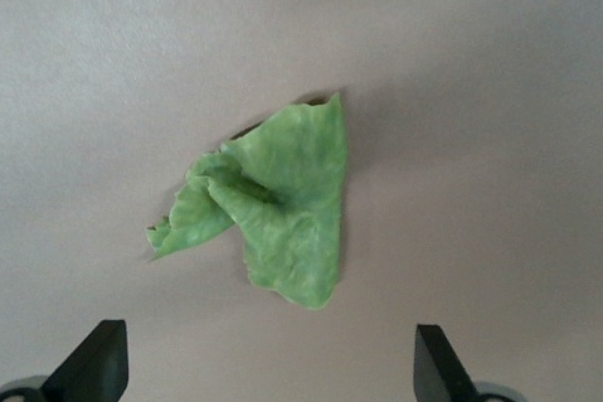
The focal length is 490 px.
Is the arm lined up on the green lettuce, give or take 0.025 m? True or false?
false
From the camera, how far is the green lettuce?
around 0.244 m
